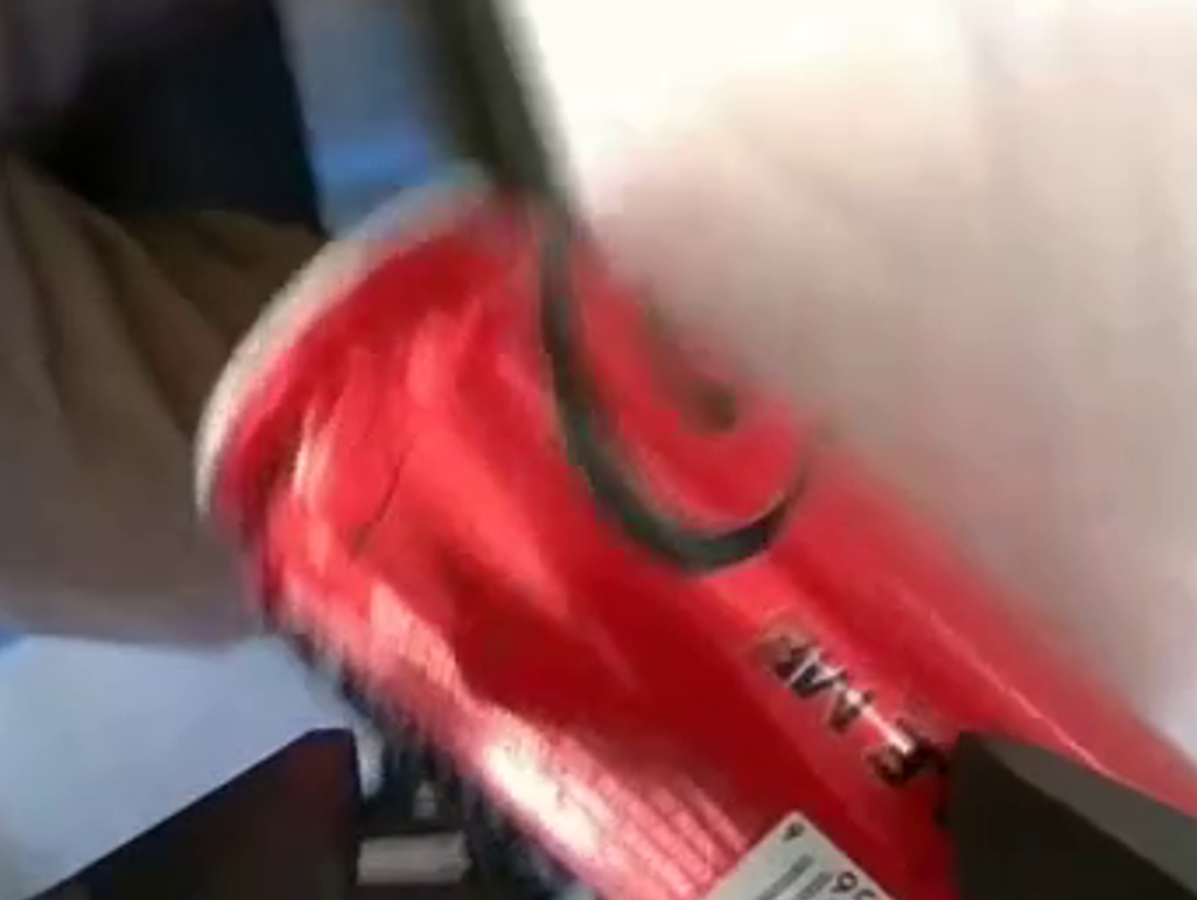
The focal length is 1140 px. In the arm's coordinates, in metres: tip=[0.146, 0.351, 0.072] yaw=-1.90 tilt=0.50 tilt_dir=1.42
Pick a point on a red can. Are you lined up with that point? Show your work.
Red can: at (638, 733)
Going straight down, the gripper lands at: (686, 775)
Error right in the picture ≈ -0.005 m
Error up in the picture ≈ 0.003 m
Picture right, in the arm's axes = (cos(yaw), sin(yaw)) = (cos(-1.90), sin(-1.90)) = (-0.323, -0.946)
Picture up, in the arm's axes = (-sin(yaw), cos(yaw)) = (0.946, -0.323)
Move = error right · picture right + error up · picture up = -0.005 · (-0.323, -0.946) + 0.003 · (0.946, -0.323) = (0.004, 0.004) m
New position = tip + move = (0.146, 0.351) + (0.004, 0.004) = (0.150, 0.355) m
Distance to move = √(0.004² + 0.004²) = 0.006 m
Lined up (within 0.02 m)? 0.006 < 0.02, so yes
